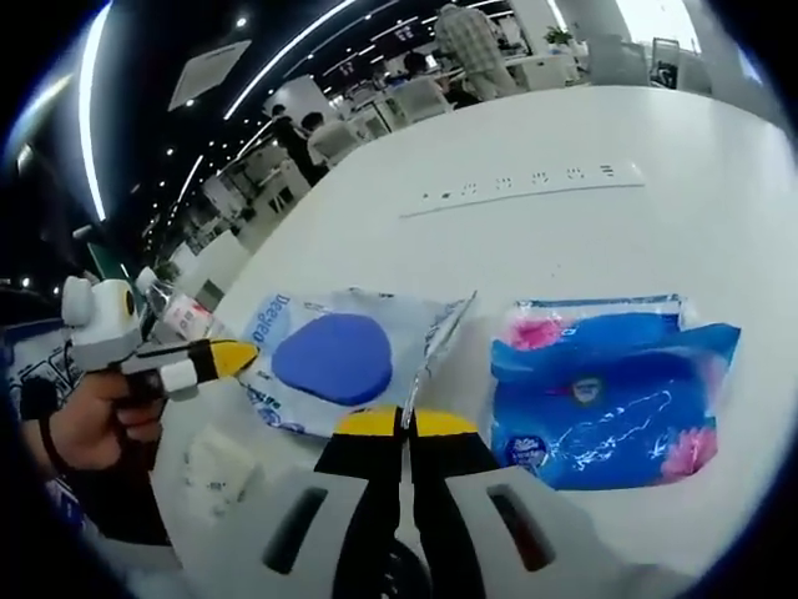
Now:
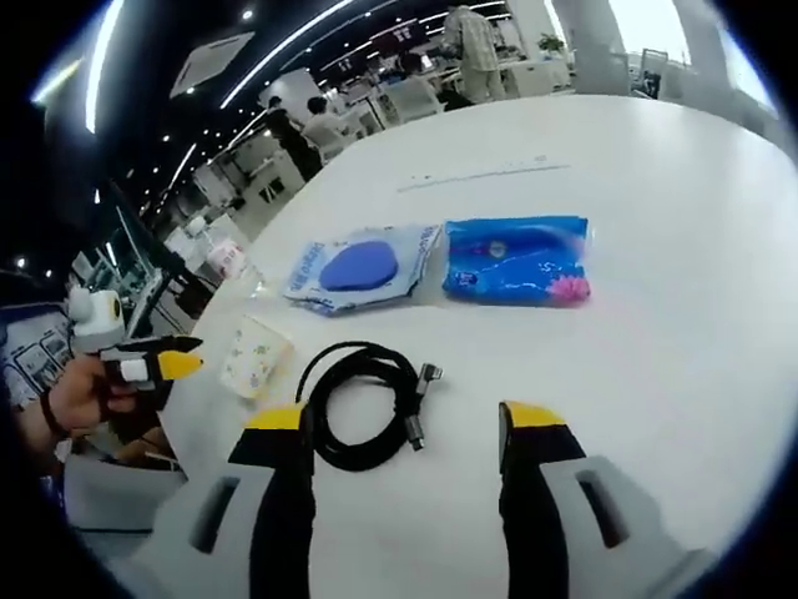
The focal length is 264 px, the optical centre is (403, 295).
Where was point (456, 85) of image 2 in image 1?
[464, 84]
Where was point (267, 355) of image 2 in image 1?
[224, 491]
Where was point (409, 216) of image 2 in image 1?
[418, 266]
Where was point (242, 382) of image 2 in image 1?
[204, 513]
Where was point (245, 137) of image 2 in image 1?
[253, 147]
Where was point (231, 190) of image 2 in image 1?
[241, 200]
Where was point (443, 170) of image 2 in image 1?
[465, 184]
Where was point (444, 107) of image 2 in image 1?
[453, 107]
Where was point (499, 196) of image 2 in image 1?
[561, 235]
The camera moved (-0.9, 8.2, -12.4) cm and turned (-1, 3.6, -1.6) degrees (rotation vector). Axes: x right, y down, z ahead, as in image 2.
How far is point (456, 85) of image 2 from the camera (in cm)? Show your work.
Same point in image 1: (464, 84)
Lens distortion: too large to triangulate
Estimated depth ≈ 187.9 cm
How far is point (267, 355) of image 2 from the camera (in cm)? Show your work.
Same point in image 1: (224, 491)
Lens distortion: too large to triangulate
Estimated depth ≈ 24.9 cm
